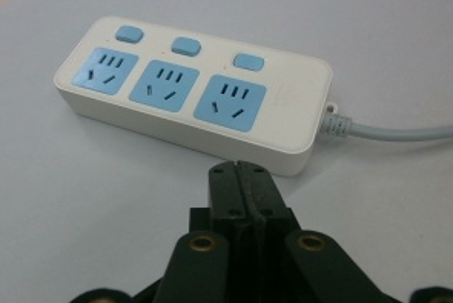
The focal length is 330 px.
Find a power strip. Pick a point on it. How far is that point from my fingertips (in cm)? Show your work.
Where the fingertips would meet: pixel (237, 188), depth ≈ 11.4 cm
Power strip: pixel (221, 96), depth ≈ 19.6 cm
Forward = object depth - fingertip depth = 19.6 - 11.4 = 8.2 cm
Right of the fingertips ≈ -0.2 cm
Down from the fingertips ≈ -4.9 cm
Straight-line distance = √(forward² + right² + down²) = √(8.2² + (-0.2)² + (-4.9)²) = 9.6 cm
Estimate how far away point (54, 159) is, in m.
0.220
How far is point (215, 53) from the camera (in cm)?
21.3
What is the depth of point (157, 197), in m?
0.201
